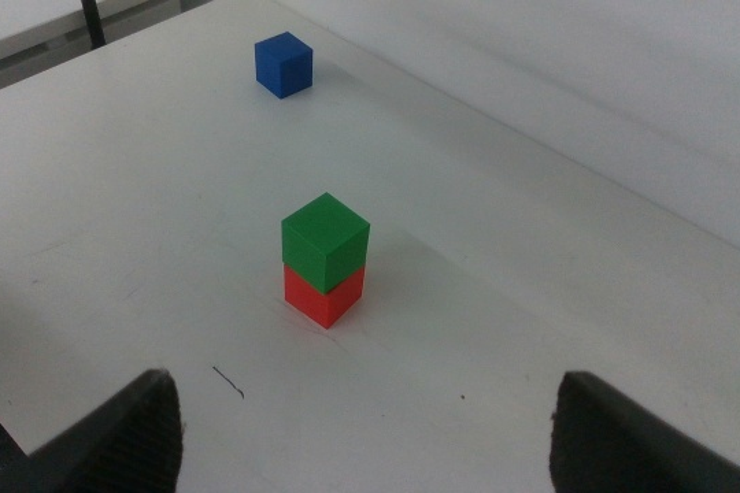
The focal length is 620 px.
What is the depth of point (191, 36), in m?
0.819
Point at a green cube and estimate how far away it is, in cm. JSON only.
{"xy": [326, 232], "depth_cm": 48.2}
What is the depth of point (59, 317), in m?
0.541
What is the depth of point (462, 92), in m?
0.788
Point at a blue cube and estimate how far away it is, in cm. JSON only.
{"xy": [284, 55], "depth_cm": 72.6}
